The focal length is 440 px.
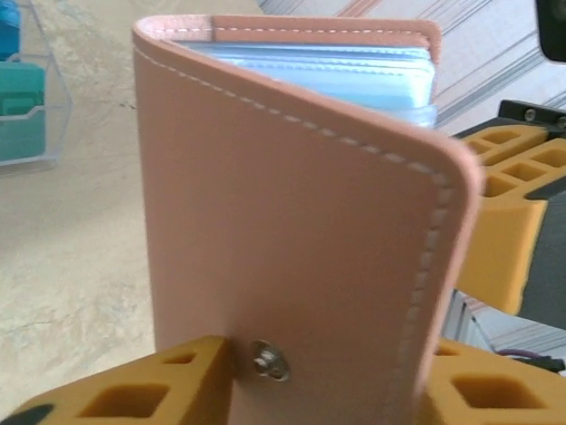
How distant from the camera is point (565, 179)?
0.117m

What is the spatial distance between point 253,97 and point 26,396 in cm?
23.5

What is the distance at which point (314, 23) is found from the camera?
0.102 metres

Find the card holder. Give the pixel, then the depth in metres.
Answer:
(308,228), 0.066 metres

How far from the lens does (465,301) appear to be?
75.4cm

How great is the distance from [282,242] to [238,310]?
0.072 feet

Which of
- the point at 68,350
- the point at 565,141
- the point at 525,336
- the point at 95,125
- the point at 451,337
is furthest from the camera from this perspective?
the point at 525,336

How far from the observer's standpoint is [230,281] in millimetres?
84

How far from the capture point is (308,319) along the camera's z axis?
0.073 meters

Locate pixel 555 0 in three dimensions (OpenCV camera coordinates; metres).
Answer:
(0.095, -0.074, 0.143)

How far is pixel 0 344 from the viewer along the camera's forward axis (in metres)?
0.232

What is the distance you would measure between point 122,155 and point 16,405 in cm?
18.6

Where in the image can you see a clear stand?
(54,71)

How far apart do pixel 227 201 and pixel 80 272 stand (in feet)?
0.781

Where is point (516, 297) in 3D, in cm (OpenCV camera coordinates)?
(6.6, 2.4, 12.1)

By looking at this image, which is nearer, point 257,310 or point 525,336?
point 257,310

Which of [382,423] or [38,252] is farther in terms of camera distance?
[38,252]

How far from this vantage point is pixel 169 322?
10.9cm

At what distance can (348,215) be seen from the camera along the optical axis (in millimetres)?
60
